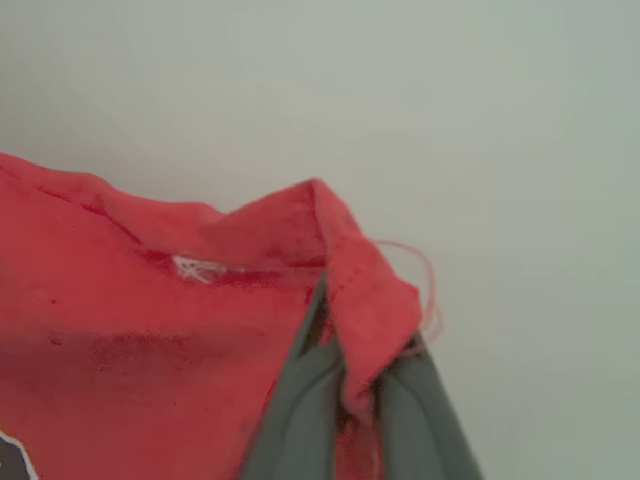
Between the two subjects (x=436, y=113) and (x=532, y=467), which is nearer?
(x=436, y=113)

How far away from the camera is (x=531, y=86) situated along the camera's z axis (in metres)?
0.235

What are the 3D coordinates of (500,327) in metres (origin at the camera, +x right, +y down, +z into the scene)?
(0.094, 0.045, 0.260)

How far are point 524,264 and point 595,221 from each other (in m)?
0.038

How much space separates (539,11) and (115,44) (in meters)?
0.220

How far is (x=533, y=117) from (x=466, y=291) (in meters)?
0.091

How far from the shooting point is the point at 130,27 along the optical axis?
0.900ft

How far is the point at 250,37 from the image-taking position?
25.5 cm

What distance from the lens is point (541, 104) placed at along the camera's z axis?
231mm

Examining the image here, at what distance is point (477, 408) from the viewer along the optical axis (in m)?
0.280

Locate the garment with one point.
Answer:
[0, 297]

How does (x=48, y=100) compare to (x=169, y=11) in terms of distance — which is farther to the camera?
(x=48, y=100)

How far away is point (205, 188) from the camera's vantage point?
0.290 meters

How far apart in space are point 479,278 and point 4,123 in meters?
0.297

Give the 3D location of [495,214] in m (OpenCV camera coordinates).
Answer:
(0.085, -0.013, 0.243)

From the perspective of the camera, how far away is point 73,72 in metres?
0.294

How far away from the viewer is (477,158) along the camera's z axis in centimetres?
23.8
